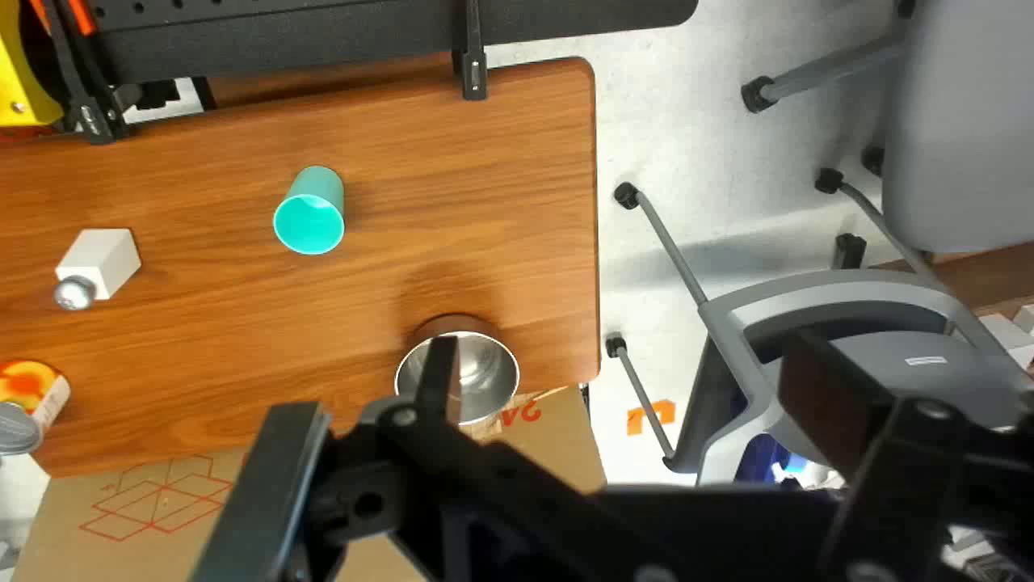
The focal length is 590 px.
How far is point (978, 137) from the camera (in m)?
0.850
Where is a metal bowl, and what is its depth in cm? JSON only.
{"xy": [489, 375], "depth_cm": 60.6}
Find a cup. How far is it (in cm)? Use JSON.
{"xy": [313, 212], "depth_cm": 42.1}
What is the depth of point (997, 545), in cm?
11.5
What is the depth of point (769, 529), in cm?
8.8
